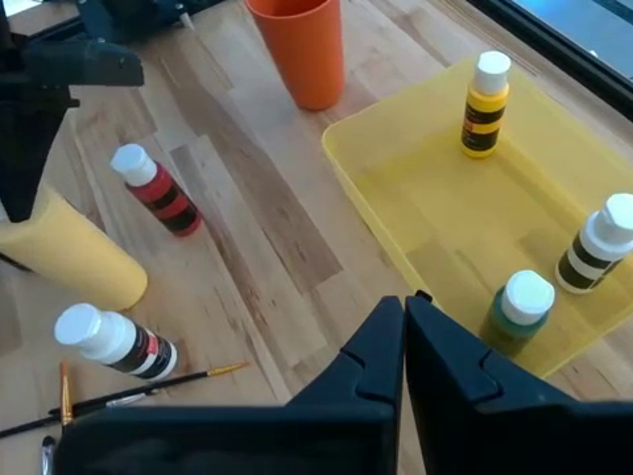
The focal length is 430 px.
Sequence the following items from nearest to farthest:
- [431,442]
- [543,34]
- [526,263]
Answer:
[431,442]
[526,263]
[543,34]

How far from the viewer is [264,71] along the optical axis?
1.720ft

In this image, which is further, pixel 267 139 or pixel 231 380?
pixel 267 139

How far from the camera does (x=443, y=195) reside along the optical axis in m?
0.389

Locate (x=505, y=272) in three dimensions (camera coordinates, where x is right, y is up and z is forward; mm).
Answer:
(158, -29, 341)

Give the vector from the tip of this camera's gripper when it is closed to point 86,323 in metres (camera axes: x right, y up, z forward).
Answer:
(-0.166, -0.035, 0.176)

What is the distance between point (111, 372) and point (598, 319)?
1.292 ft

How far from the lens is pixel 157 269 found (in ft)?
1.358

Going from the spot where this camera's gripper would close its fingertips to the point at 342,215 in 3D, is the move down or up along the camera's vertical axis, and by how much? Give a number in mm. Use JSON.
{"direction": "up", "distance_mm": 39}

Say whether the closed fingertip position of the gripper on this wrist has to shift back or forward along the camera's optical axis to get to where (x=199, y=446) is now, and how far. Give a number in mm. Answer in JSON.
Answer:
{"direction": "back", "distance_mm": 71}

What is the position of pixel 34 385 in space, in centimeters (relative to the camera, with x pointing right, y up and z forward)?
(-23.1, -12.3, 38.1)

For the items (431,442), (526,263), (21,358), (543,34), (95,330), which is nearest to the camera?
(431,442)

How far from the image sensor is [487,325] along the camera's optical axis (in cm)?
28.4

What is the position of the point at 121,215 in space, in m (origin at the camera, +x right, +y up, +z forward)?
(-0.193, 0.022, 0.456)

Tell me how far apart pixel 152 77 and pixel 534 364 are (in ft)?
1.757

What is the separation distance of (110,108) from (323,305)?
1.236 ft

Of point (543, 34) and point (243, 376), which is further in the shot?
point (543, 34)

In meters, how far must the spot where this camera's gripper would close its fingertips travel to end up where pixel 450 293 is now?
0.253

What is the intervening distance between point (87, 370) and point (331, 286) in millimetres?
214

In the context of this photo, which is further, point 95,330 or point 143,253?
point 143,253

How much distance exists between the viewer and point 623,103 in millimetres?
389

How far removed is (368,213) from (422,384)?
27.1cm

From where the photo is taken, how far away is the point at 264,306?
1.222 feet

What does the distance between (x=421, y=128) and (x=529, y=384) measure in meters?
0.384

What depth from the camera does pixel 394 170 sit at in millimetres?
414

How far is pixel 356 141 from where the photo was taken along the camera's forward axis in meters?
0.390

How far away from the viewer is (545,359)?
0.991ft
